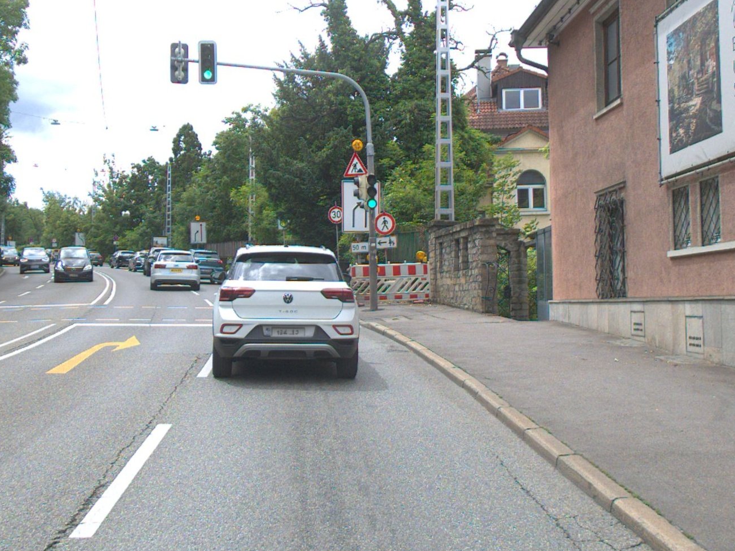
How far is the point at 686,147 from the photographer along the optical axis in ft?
39.2

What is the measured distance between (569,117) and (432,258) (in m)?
7.73

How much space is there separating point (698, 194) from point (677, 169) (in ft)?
1.58

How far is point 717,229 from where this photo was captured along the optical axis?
11684 mm

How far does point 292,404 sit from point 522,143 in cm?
3152

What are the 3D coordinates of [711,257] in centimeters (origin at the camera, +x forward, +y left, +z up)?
(1153, -425, 22)

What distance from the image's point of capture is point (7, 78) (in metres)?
51.6

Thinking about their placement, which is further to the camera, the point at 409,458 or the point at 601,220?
the point at 601,220

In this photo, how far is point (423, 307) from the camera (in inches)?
887

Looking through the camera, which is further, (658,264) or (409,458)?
(658,264)

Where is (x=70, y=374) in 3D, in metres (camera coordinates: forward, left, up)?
(11.50, 3.80, -1.21)

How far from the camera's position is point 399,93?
35221mm

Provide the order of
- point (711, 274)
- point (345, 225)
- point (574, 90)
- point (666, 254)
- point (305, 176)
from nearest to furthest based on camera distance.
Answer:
point (711, 274), point (666, 254), point (574, 90), point (345, 225), point (305, 176)

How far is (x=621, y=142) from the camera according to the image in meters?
14.5

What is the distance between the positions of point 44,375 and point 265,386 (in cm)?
292

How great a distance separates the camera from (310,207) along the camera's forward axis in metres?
39.8

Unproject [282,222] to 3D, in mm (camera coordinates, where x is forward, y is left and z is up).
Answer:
(43724, 4108, 2422)

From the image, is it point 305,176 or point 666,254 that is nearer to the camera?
point 666,254

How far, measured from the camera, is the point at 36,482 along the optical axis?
20.5ft

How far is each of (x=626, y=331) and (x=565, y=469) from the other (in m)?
8.16

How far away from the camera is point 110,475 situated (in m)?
6.45

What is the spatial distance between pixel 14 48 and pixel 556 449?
43.8 m

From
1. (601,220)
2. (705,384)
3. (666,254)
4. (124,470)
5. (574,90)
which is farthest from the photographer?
(574,90)
